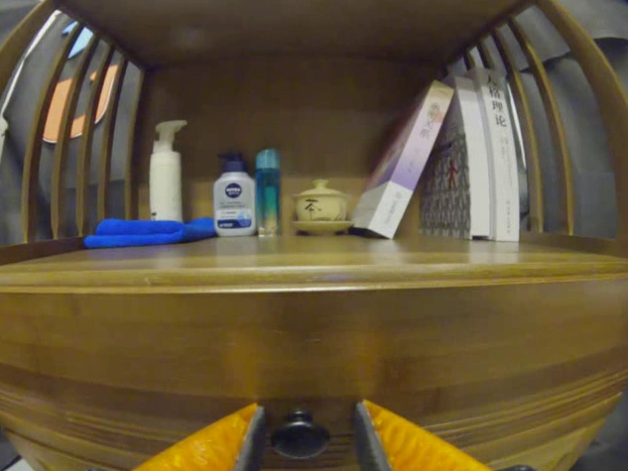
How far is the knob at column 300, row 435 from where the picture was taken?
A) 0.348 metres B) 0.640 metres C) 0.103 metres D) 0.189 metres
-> C
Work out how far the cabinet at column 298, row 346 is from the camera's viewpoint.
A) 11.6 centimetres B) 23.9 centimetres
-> A
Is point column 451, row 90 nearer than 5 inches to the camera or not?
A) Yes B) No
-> B
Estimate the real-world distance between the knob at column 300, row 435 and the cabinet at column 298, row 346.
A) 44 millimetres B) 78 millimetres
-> A
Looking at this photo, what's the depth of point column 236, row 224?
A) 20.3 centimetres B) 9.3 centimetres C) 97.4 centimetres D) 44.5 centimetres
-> D
